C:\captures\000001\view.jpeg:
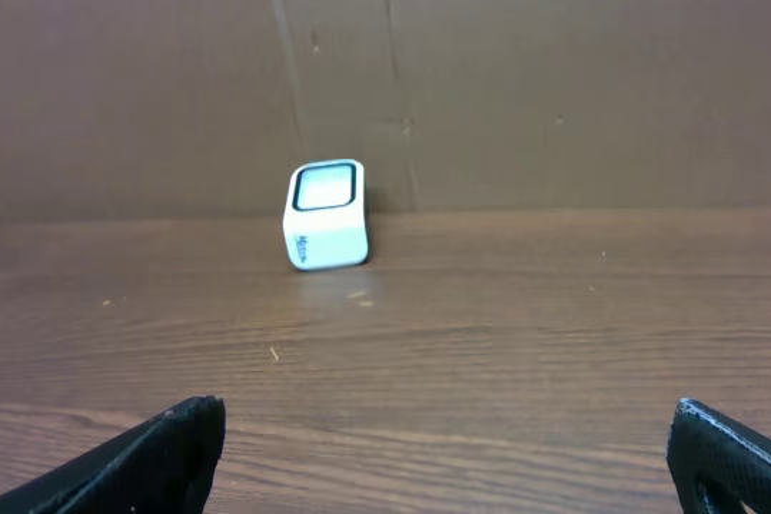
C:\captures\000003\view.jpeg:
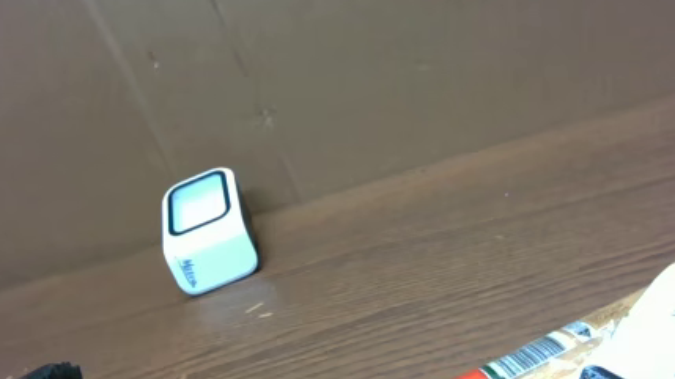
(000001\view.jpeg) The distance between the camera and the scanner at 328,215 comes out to 51.3 cm.
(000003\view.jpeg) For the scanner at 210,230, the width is 9.6 cm.
